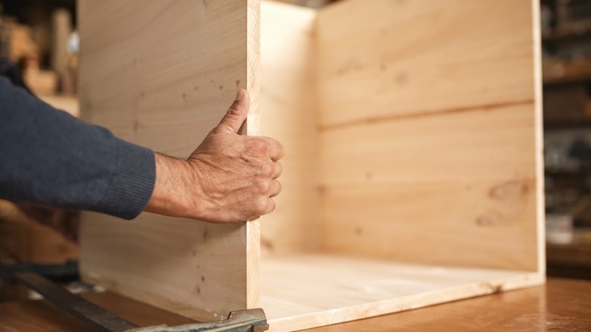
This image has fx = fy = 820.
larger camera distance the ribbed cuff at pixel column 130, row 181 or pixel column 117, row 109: pixel column 117, row 109
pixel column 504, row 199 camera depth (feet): 4.6
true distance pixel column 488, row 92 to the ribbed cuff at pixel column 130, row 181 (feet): 2.4
